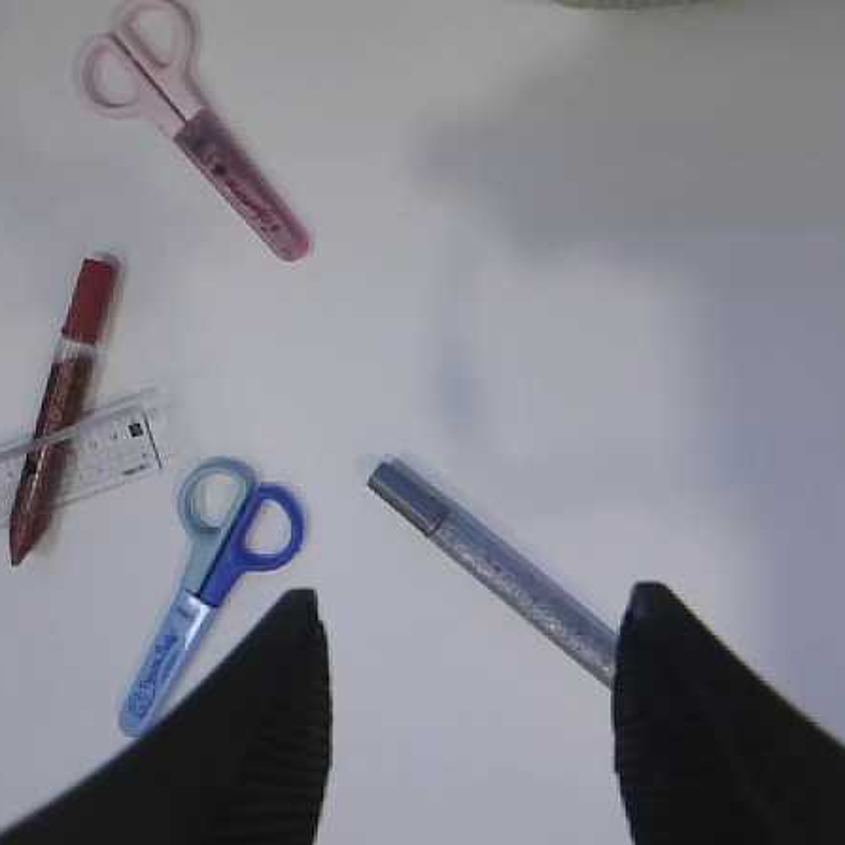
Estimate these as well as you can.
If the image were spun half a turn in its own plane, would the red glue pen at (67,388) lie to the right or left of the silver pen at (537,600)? Right
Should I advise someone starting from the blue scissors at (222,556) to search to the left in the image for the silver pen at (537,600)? No
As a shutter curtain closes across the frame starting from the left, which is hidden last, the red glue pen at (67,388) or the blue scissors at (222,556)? The blue scissors
